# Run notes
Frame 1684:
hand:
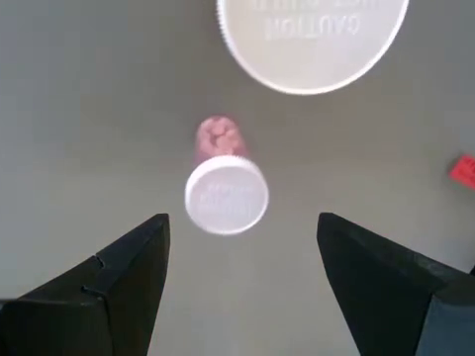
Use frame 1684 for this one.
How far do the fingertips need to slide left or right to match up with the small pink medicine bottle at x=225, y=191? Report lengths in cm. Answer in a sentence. To line the gripper up with the small pink medicine bottle at x=225, y=191, it needs to move 0.9 centimetres to the left.
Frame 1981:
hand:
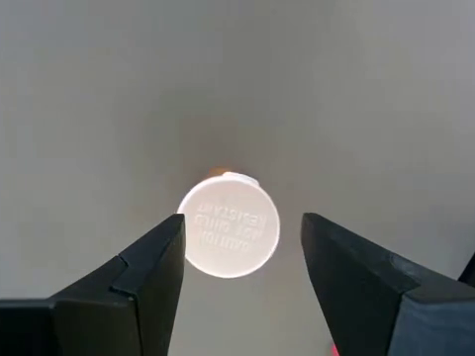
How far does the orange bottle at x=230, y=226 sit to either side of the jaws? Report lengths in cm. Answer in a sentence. To be in line with the orange bottle at x=230, y=226, the fingertips should slide 0.7 centimetres to the left.
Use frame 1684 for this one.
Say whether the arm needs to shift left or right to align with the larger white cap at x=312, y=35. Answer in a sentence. In the photo, the larger white cap at x=312, y=35 is found to the right of the gripper.
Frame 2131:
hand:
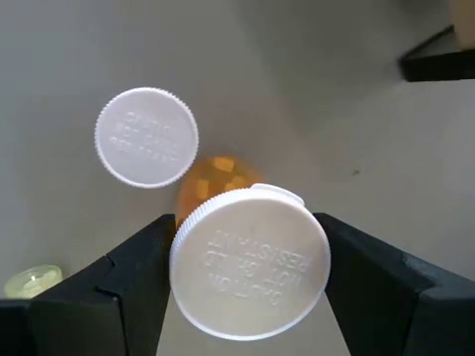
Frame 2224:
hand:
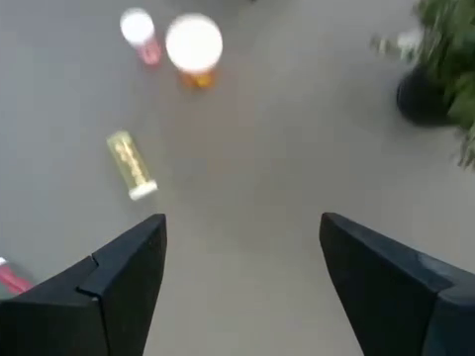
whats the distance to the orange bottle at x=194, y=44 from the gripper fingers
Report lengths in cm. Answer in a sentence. The gap from the gripper tips to the orange bottle at x=194, y=44 is around 19.4 centimetres.
